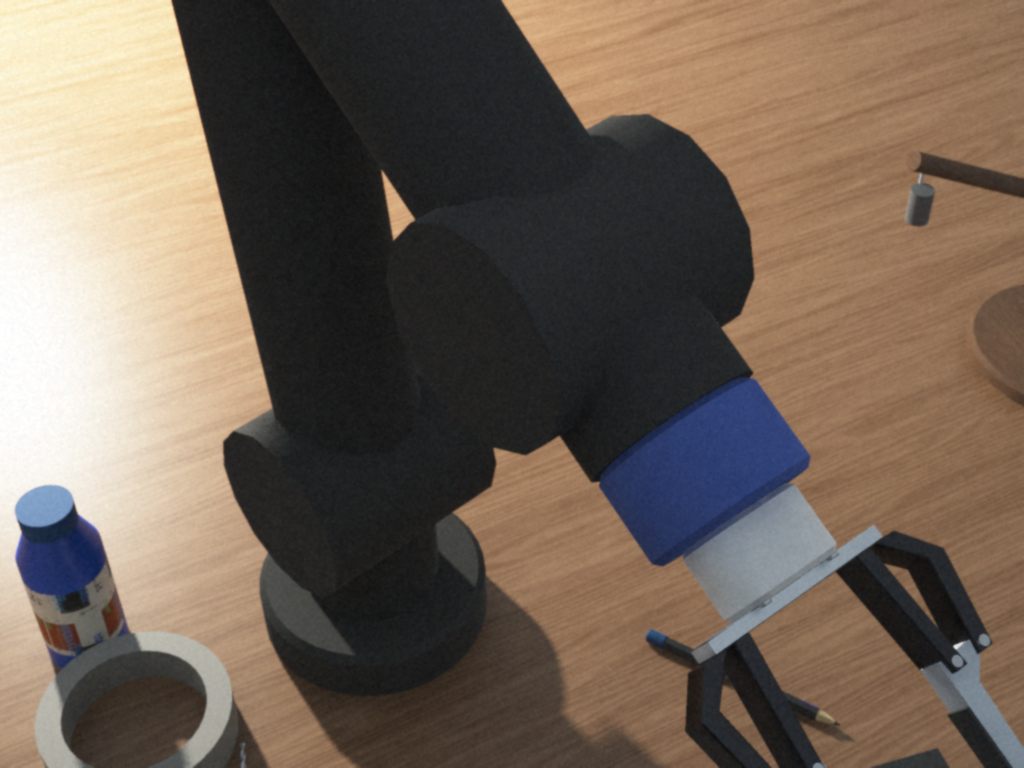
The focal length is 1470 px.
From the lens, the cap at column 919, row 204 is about eighty-four centimetres away.
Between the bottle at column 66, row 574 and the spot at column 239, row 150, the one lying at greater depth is the bottle at column 66, row 574.
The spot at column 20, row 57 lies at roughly one hundred thirty-two centimetres from the camera.
